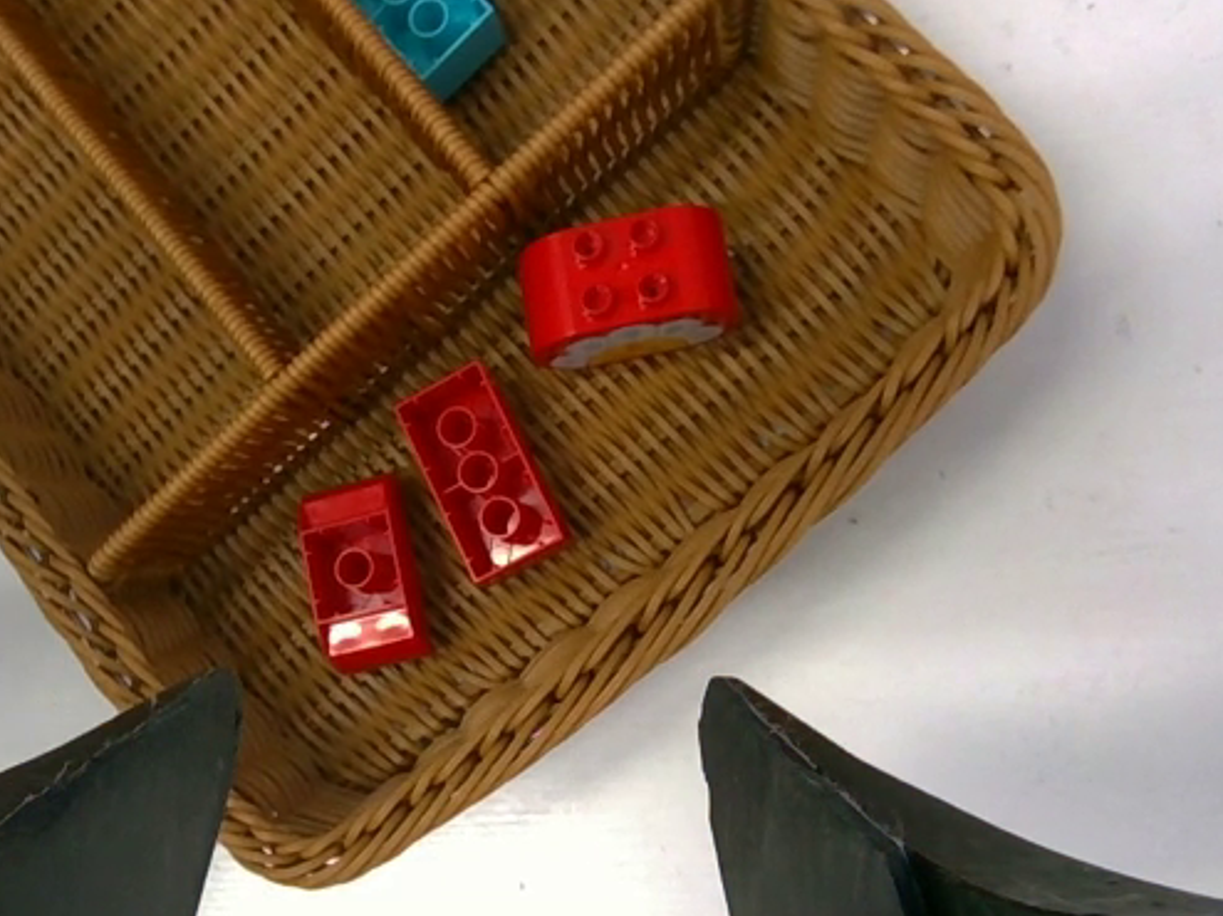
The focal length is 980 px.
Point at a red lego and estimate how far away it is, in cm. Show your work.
Pixel: (637, 285)
Edges: (525, 309), (728, 265)
Size in pixels = sqrt((728 - 525)**2 + (309 - 265)**2) = 208 px
Physical size ~ 6.0 cm
Depth = focal length * physical size / size in pixels = 980 * 6.0 / 208 = 28.3 cm
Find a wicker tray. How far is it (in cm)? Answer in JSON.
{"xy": [120, 305], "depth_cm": 35.8}
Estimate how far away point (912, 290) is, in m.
0.297
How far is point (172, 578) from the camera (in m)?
0.344
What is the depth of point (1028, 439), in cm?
29.7
